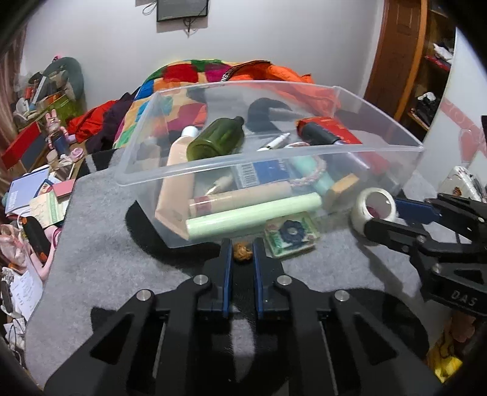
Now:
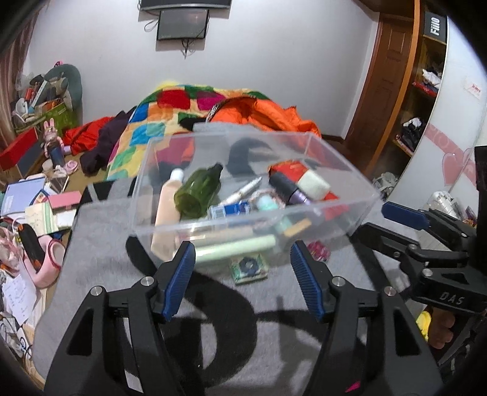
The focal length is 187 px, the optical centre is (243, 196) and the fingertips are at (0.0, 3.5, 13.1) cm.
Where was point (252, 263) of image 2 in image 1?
[295, 228]
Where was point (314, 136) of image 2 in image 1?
[343, 89]
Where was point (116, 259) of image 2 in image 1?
[112, 235]
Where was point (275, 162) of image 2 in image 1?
[302, 118]
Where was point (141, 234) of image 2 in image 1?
[139, 190]
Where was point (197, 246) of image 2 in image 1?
[221, 209]
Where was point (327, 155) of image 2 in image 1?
[362, 107]
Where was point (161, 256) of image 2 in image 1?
[170, 225]
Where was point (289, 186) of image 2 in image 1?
[327, 136]
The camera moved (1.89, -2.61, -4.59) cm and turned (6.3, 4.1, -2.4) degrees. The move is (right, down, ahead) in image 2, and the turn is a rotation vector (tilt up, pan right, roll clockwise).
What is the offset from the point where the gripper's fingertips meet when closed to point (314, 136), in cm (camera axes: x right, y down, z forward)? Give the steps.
In image 1: (343, 89)
Lens distortion: too large to triangulate
Depth by eye ≈ 28.6 cm
Right of the camera ≈ 11.9 cm
Down from the camera ≈ -10.1 cm
From the fingertips = (right, down, depth) - fingertips = (11.9, -10.1, 28.6) - (0.0, 3.5, 13.1) = (11.9, -13.6, 15.5) cm
Between the fingers? no
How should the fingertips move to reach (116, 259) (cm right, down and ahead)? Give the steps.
In image 1: (112, 235)
Lens distortion: too large to triangulate
Depth by eye ≈ 16.0 cm
Right of the camera ≈ -13.8 cm
Down from the camera ≈ 6.8 cm
From the fingertips = (right, down, depth) - fingertips = (-13.8, 6.8, 16.0) - (0.0, 3.5, 13.1) = (-13.8, 3.3, 2.9) cm
Between the fingers? no
